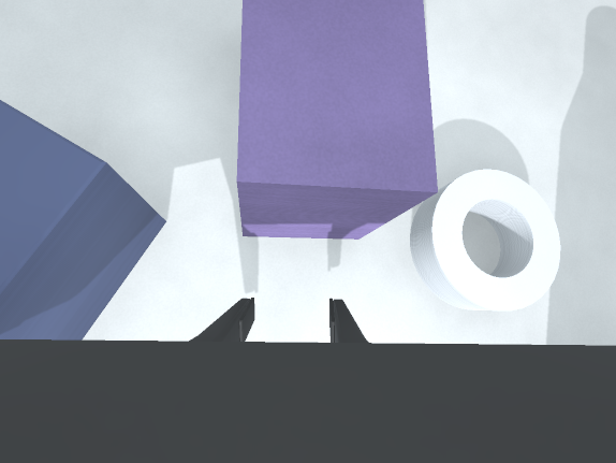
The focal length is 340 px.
what depth is the block at (333, 109) at
(A) 3 in
(B) 2 in
Answer:
A
farther from camera: the cube at (46, 228) or the spot at pixel (14, 95)?
(A) the spot at pixel (14, 95)
(B) the cube at (46, 228)
Answer:
A
Farther one, the spot at pixel (177, 41) or the spot at pixel (598, 24)?
(A) the spot at pixel (177, 41)
(B) the spot at pixel (598, 24)
Answer:
B
How far away does the spot at pixel (481, 244) sit from the point where this was shot?
(A) 19 in
(B) 13 in
(C) 9 in
(D) 6 in
Answer:
D
How far off is the spot at pixel (537, 329) from whoever took this picture?
(A) 6 in
(B) 4 in
Answer:
A
Next, the distance between the spot at pixel (598, 24) and the spot at pixel (177, 41).
(A) 34 in
(B) 5 in
(C) 18 in
(D) 9 in
Answer:
D
